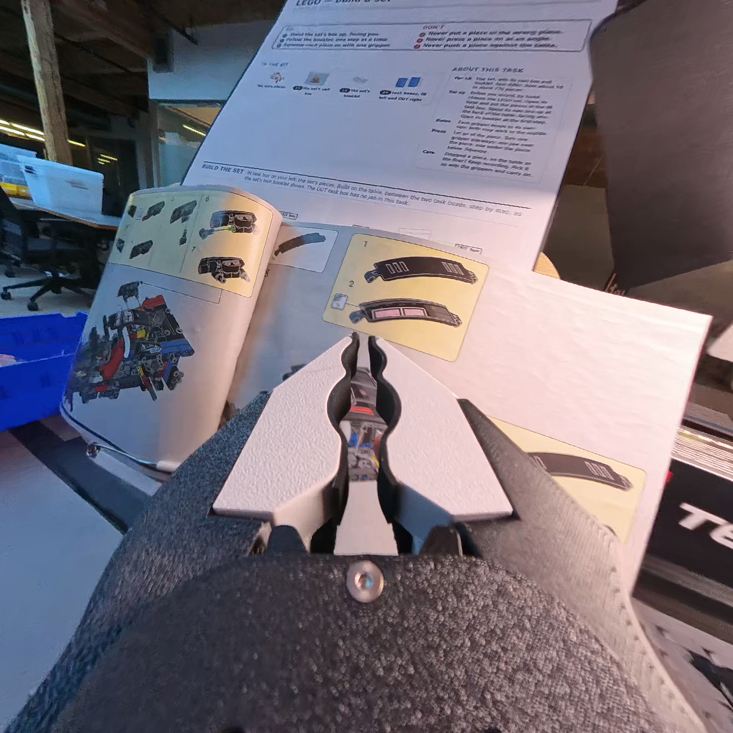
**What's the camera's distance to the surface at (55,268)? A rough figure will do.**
277 cm

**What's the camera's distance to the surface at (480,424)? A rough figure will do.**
9 cm

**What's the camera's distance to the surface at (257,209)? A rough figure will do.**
19 cm

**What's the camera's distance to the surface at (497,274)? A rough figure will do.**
17 cm

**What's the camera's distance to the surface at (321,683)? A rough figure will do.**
4 cm

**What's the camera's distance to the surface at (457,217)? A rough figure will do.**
19 cm

